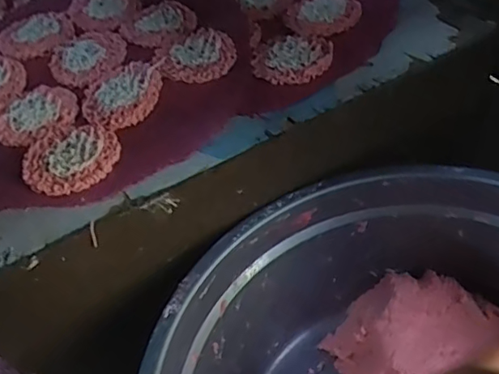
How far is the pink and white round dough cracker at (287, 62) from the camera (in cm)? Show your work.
Edges: (251, 60), (332, 59)
Physical size: about 7.7 cm
Apparent size = sqrt((332 - 251)^2 + (60 - 59)^2) = 81 px
Focal length: about 540 px
Depth = focal length * physical size / apparent size = 540 * 7.7 / 81 = 51.3 cm
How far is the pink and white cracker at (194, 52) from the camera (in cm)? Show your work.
Edges: (162, 75), (232, 40)
Physical size: about 7.5 cm
Apparent size = sqrt((232 - 162)^2 + (75 - 40)^2) = 78 px
Depth = focal length * physical size / apparent size = 540 * 7.5 / 78 = 51.9 cm
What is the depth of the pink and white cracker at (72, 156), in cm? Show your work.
Edges: (22, 159), (119, 159)
Physical size: about 8.1 cm
Apparent size = 119 - 22 = 97 px
Depth = focal length * physical size / apparent size = 540 * 8.1 / 97 = 45.1 cm
